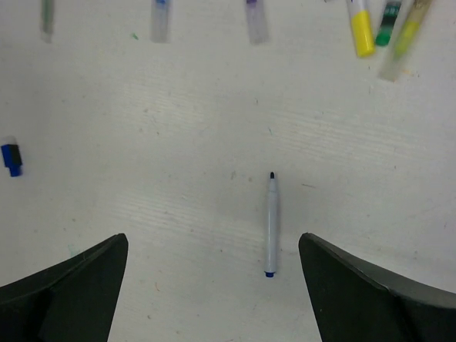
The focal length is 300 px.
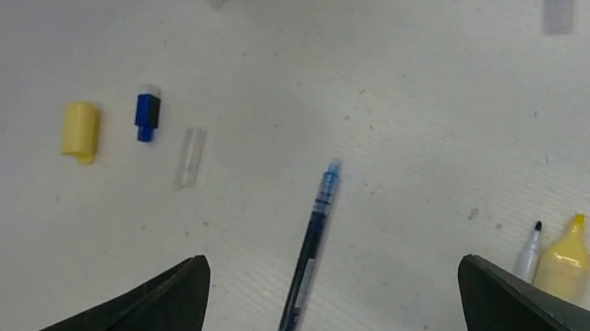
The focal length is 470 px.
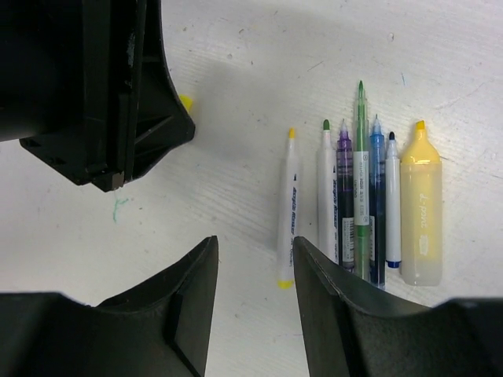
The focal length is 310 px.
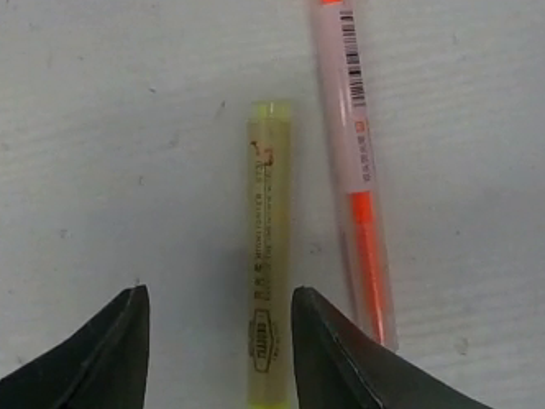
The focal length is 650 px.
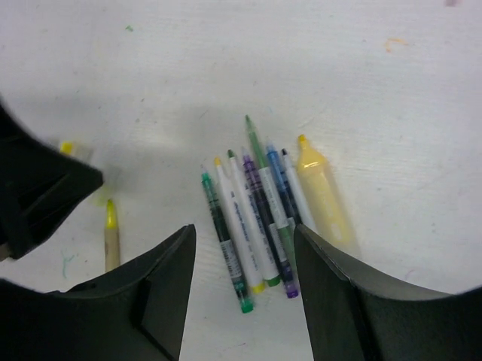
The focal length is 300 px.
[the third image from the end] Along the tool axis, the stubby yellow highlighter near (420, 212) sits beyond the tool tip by 1.3 in.
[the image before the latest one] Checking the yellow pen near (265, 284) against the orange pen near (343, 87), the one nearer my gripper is the yellow pen.
